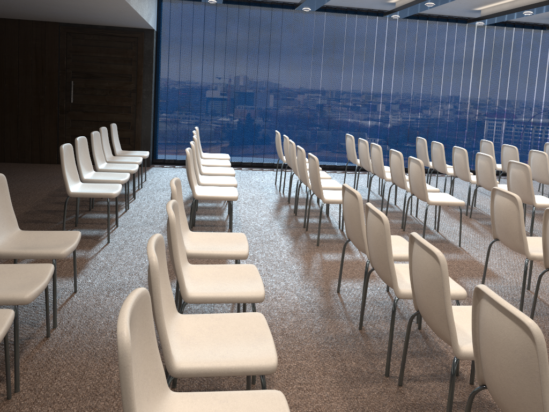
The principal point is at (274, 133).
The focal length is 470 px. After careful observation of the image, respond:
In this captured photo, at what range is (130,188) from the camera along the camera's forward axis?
267 inches

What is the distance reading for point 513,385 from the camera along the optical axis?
5.02ft

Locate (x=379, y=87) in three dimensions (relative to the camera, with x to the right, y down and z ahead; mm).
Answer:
(2051, -893, 9193)

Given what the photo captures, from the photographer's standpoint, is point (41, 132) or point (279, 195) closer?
point (279, 195)

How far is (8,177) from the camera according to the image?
704 centimetres

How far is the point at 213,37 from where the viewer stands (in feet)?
28.4

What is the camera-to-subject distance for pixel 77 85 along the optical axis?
26.9 ft

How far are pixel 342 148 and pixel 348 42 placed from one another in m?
2.05

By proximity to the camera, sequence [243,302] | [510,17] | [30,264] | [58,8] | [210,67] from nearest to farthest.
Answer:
[243,302] < [30,264] < [58,8] < [510,17] < [210,67]

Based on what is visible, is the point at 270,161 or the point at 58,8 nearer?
the point at 58,8

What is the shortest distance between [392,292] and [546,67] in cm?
798

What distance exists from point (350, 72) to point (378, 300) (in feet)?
19.9

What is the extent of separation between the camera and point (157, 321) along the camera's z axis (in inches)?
70.3

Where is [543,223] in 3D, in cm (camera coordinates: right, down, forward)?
(180, 60, 313)

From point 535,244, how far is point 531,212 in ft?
11.4

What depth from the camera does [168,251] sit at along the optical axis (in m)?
4.35

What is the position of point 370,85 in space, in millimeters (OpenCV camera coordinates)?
(1868, -943, 9170)

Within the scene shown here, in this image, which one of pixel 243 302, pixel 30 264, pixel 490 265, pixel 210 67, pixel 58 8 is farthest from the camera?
pixel 210 67

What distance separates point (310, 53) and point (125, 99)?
3506mm

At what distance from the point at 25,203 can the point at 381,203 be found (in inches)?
175

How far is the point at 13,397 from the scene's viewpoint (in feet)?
7.46

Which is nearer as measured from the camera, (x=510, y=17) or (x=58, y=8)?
(x=58, y=8)

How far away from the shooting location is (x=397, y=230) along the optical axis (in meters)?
5.43
